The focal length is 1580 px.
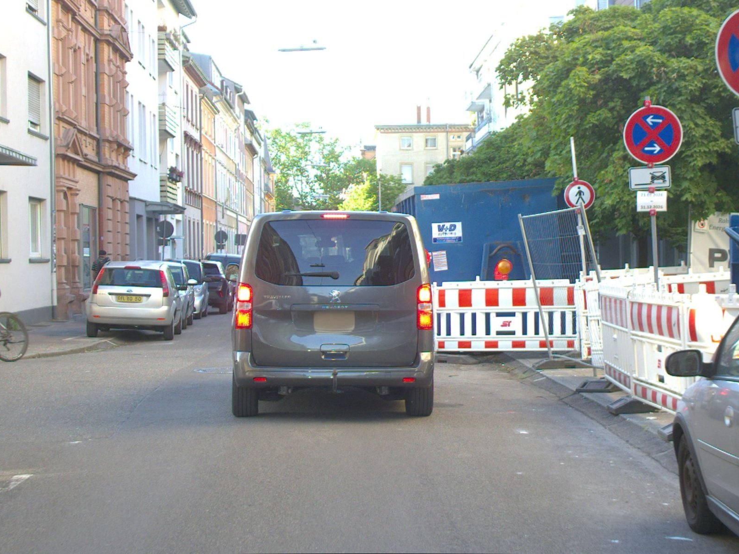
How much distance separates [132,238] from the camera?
47848 mm

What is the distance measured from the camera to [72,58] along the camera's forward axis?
38710 millimetres

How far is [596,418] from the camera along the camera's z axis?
15010 mm

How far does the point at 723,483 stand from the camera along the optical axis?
779 cm

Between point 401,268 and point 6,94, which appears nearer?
point 401,268

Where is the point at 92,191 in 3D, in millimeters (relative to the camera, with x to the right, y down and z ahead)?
(-7101, -2176, 40487)

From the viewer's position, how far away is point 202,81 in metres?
76.0

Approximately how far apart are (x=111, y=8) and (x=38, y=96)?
10.6 meters

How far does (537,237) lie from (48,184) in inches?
625

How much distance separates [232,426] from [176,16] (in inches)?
2113

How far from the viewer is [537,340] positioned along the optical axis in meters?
23.8

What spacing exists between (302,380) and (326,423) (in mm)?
754

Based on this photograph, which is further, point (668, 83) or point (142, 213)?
point (142, 213)

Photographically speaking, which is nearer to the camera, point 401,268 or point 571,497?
point 571,497

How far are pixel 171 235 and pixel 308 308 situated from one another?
44.9 metres

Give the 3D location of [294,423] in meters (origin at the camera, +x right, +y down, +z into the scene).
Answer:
(-0.68, 1.31, 14.31)

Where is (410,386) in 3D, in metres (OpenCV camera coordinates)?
(0.35, 0.94, 13.57)

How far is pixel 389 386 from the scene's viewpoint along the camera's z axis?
1375cm

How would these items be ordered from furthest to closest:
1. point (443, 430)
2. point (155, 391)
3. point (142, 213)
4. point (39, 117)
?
1. point (142, 213)
2. point (39, 117)
3. point (155, 391)
4. point (443, 430)

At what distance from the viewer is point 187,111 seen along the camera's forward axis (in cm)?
6872

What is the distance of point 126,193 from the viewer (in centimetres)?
4679

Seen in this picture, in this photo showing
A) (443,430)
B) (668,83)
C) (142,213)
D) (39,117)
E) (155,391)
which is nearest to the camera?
(443,430)

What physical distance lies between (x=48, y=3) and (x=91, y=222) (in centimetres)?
719
